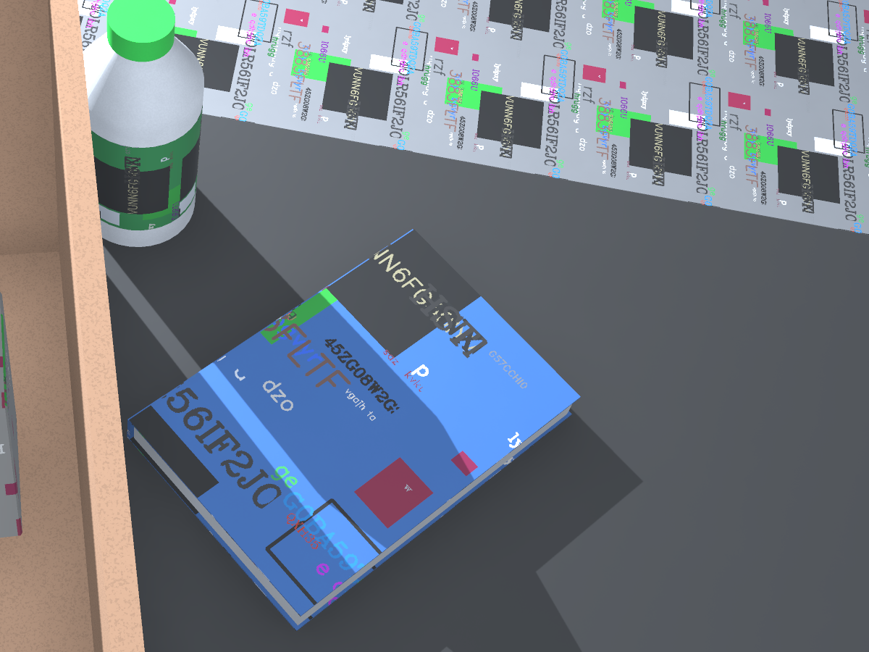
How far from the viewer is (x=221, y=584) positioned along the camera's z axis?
745 mm

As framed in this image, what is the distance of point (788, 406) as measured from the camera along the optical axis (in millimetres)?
848

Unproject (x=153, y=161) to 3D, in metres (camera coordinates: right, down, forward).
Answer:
(-0.133, -0.078, 0.772)

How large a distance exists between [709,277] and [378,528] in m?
0.248

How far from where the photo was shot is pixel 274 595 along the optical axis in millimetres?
743

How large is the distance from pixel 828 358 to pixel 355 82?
1.076 m

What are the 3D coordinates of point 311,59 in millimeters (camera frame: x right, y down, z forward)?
(-141, -304, 1866)

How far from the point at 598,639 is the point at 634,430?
0.115 meters

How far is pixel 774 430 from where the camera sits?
83.9 centimetres

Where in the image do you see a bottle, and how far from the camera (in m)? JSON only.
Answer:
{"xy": [143, 123], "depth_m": 0.748}

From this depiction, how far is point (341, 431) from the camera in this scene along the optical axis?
77.5cm

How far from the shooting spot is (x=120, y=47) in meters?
0.727

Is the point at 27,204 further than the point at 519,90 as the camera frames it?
No

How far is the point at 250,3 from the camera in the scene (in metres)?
1.893

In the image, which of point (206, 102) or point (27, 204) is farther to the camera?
point (206, 102)

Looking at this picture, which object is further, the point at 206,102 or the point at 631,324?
the point at 206,102

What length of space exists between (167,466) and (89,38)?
1.166 metres

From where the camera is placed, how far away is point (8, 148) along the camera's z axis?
29.16 inches
